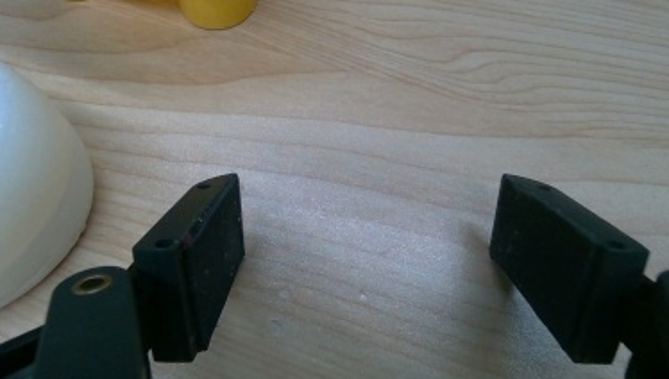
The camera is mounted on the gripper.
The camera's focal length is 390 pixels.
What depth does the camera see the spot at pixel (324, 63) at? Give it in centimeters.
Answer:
13.8 cm.
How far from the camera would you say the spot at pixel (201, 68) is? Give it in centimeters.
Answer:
13.7 cm.
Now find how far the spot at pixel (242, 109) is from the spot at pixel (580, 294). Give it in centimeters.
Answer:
10.5 cm.
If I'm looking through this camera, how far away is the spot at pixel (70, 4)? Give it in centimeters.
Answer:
15.4 cm.
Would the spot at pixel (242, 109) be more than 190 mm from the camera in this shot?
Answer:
No.
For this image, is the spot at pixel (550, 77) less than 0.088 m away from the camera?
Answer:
No.
